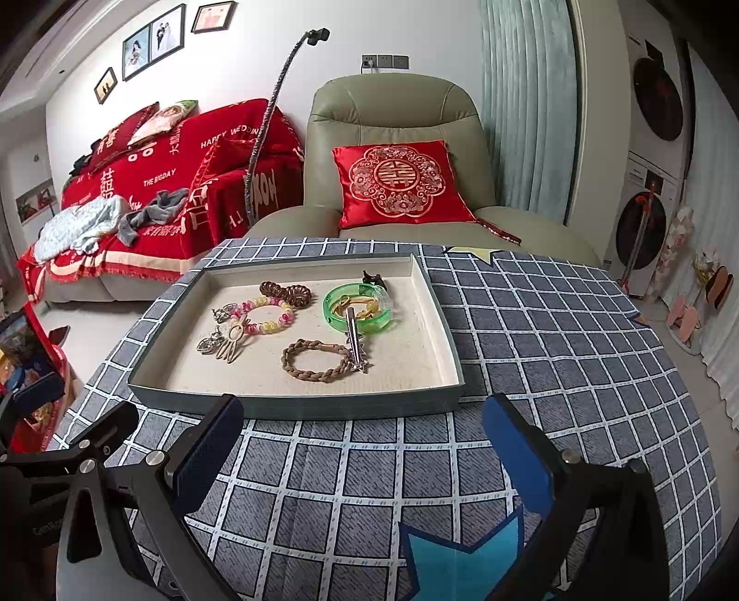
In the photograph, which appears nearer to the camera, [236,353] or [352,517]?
[352,517]

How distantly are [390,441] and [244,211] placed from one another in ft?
2.857

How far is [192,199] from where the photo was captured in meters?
0.753

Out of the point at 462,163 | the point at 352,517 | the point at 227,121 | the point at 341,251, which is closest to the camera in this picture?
the point at 352,517

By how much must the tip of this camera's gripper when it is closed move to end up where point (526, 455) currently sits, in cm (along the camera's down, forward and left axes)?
(0.6, -6.2, -4.8)

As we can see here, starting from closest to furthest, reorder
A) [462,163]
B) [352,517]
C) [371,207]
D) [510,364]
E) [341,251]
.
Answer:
[352,517], [510,364], [341,251], [371,207], [462,163]

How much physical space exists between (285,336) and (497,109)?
1420 millimetres

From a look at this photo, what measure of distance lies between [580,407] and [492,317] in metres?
0.144

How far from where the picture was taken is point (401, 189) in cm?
80.4

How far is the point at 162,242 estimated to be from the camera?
0.893m

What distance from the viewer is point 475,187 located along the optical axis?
0.968m

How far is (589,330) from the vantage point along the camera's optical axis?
273 millimetres

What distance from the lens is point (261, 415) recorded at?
20.2 cm

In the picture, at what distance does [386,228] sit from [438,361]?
1.949 ft

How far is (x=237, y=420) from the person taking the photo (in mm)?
99

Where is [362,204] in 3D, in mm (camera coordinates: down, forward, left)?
(-334, 806, -2)

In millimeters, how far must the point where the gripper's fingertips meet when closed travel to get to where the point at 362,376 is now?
112

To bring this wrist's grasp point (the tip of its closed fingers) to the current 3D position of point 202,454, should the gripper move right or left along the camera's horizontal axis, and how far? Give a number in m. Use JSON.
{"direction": "left", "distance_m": 0.051}

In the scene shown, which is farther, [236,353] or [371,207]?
[371,207]

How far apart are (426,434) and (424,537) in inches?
3.12

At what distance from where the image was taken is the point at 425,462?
17.8 centimetres

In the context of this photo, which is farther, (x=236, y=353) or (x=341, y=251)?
(x=341, y=251)

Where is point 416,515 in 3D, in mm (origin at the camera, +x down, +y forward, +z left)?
(128, 147, -35)

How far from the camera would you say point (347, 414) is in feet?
0.664

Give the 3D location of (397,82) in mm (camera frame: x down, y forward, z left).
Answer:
(-962, 875, -149)

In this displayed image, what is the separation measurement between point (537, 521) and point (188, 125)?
1.954 metres

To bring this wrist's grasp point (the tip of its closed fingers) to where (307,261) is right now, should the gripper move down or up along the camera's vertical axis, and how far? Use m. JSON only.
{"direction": "up", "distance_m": 0.106}
